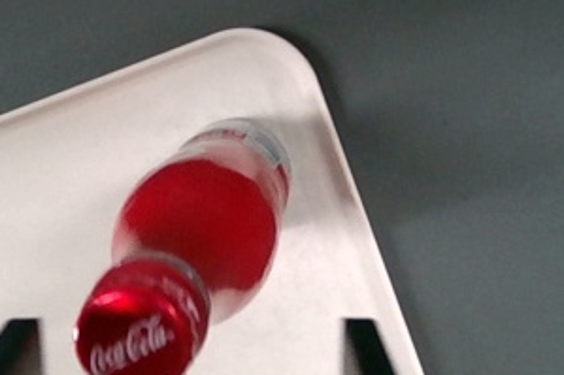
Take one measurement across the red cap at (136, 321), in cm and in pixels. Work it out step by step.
True size ~ 2.7 cm
Edge pixels: (91, 293), (193, 357)
Apparent size = sqrt((193 - 91)**2 + (357 - 293)**2) = 120 px
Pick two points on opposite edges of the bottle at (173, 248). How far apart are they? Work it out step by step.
True size ~ 4.5 cm
Edge pixels: (125, 204), (238, 308)
Apparent size = sqrt((238 - 125)**2 + (308 - 204)**2) = 154 px
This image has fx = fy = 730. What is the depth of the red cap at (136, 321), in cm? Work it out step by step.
Distance = focal length * true size / apparent size = 730 * 2.7 / 120 = 16.4 cm
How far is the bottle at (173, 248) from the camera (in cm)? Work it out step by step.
Distance = focal length * true size / apparent size = 730 * 4.5 / 154 = 21.3 cm
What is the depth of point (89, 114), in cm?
33.3
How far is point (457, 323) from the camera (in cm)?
32.6
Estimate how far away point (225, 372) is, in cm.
33.7
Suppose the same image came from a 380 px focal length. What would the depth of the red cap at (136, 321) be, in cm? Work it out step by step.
Distance = focal length * true size / apparent size = 380 * 2.7 / 120 = 8.6 cm
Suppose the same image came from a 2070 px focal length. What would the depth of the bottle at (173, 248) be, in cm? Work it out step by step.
Distance = focal length * true size / apparent size = 2070 * 4.5 / 154 = 60.5 cm
